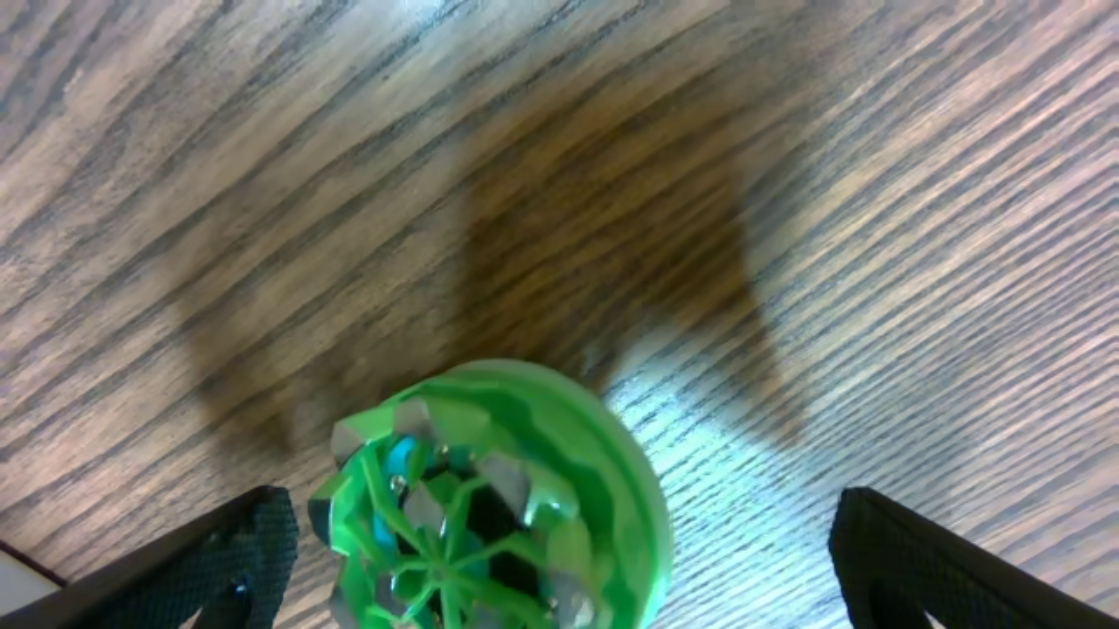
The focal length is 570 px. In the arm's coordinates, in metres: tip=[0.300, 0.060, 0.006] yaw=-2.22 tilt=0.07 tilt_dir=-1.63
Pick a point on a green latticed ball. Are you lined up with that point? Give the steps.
Green latticed ball: pixel (500, 498)
Spot straight below the gripper: (549, 460)
Offset right in the image ≈ -0.008 m
Offset up in the image ≈ 0.017 m (measured in the arm's xy plane; from this camera angle, the point appears below the landing spot)
Image right, in the arm's axes = (cos(yaw), sin(yaw)) = (cos(-2.22), sin(-2.22)) = (-0.605, -0.797)
Image up, in the arm's axes = (-sin(yaw), cos(yaw)) = (0.797, -0.605)
Move = offset right · image right + offset up · image up = -0.008 · (-0.605, -0.797) + 0.017 · (0.797, -0.605) = (0.018, -0.004) m
Target = tip + move = (0.300, 0.060) + (0.018, -0.004) = (0.318, 0.056) m
Length of the move = √(0.018² + (-0.004)²) = 0.018 m
Lined up (within 0.02 m)? 0.018 < 0.02, so yes
